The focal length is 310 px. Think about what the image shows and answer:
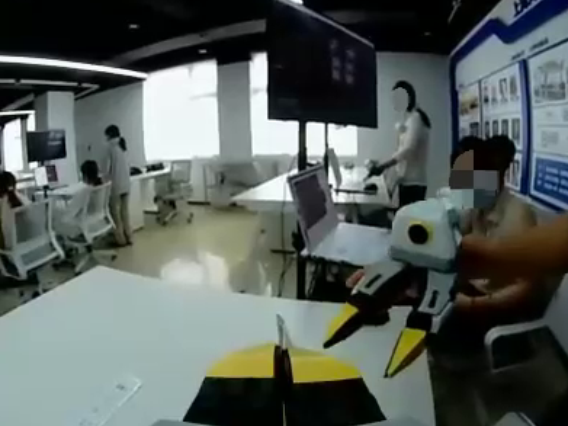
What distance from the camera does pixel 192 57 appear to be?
4.964 m

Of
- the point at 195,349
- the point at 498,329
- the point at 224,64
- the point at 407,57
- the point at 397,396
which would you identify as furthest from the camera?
the point at 224,64

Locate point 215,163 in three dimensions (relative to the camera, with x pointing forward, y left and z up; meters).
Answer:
(5.142, 1.171, 0.842)

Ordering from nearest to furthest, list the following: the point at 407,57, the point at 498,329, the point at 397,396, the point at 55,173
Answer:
the point at 397,396 < the point at 498,329 < the point at 55,173 < the point at 407,57

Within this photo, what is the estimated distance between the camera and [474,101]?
2.992 meters

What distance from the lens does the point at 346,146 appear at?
15.156 ft

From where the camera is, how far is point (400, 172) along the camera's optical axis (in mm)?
2320

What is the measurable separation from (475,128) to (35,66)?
676.0 cm

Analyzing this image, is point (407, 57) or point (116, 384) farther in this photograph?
point (407, 57)

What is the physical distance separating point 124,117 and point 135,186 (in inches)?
94.51

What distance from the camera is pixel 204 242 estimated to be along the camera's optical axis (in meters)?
3.754

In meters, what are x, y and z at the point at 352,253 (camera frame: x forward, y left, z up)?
(0.942, -0.213, -0.128)

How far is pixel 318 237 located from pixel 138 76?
566.8 centimetres

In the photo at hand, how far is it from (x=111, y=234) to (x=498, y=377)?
14.037ft

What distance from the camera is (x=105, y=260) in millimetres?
2915

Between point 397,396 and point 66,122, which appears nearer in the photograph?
point 397,396

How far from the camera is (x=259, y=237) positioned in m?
3.847

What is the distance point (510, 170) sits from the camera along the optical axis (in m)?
2.155

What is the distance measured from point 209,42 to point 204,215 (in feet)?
9.111

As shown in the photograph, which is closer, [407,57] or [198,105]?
[407,57]

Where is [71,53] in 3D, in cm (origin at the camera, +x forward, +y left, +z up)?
(338.4, 323.9, 239.5)

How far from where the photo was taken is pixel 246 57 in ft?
15.842

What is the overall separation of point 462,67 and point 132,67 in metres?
5.539
